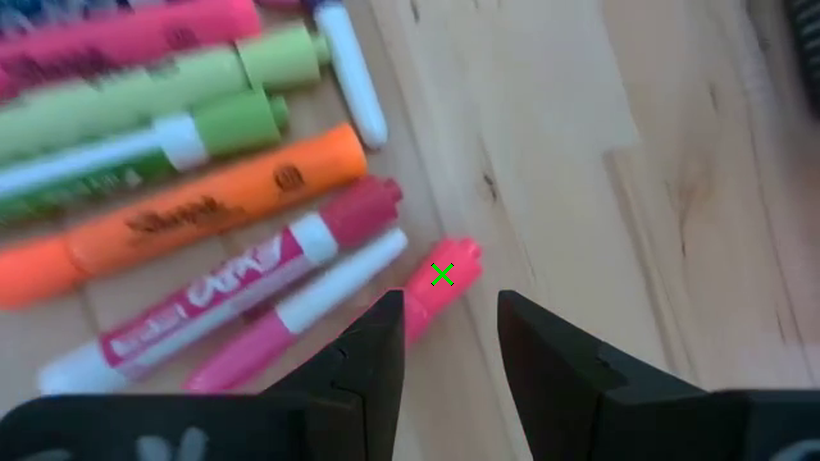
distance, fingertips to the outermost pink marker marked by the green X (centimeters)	3.7
